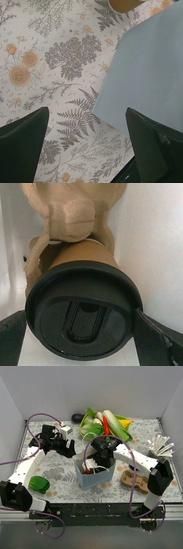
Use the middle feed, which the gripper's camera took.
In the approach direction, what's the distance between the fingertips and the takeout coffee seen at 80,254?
4 centimeters
